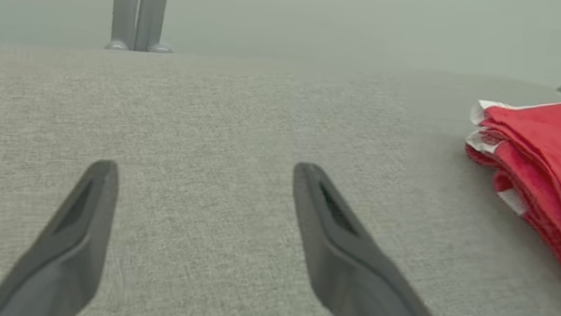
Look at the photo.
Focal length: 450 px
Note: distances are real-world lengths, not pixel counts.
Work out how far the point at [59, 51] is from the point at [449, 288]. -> That's roughly 306 millimetres.
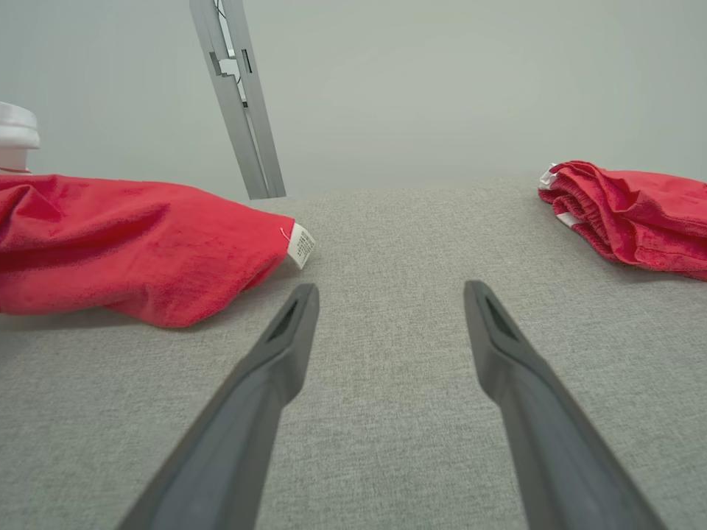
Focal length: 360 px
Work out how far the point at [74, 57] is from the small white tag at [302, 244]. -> That's roughly 627 millimetres.
